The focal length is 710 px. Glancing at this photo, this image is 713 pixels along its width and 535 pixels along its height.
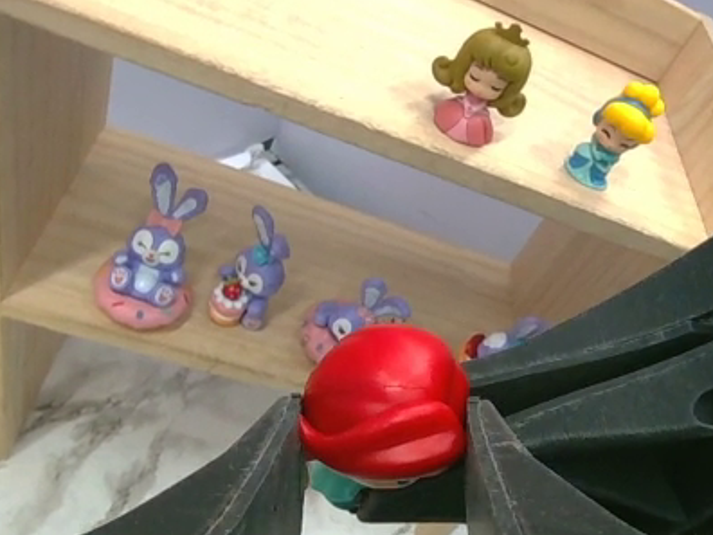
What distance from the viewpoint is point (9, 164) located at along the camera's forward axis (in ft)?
1.312

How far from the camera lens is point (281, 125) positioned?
1028 mm

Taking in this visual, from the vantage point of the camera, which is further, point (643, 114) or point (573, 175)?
point (573, 175)

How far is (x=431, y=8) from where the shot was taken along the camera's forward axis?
0.450 metres

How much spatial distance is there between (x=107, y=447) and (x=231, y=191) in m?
0.257

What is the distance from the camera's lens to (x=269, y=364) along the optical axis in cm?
49.3

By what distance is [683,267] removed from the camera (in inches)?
6.11

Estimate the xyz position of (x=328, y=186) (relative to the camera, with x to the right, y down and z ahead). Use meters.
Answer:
(-0.037, -0.112, 1.007)

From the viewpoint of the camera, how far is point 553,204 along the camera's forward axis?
1.187 feet

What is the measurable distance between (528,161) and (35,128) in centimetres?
28.0

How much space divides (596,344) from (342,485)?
0.065 meters

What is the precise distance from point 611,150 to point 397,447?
285 mm

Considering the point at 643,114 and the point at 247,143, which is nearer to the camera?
the point at 643,114

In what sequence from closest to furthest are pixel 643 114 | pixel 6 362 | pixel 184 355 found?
pixel 643 114, pixel 184 355, pixel 6 362

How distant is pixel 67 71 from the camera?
451 mm

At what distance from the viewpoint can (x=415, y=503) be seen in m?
0.157

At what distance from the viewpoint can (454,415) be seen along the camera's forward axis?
0.432ft

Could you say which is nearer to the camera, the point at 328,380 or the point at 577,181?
the point at 328,380

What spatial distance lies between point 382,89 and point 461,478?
254mm

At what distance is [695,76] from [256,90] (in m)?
0.299

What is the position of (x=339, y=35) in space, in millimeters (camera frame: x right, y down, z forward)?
(-8, -123, 387)

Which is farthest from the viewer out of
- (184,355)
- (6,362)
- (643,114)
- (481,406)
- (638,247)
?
(6,362)

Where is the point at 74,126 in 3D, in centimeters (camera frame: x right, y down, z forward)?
(-19.2, -9.5, 50.9)
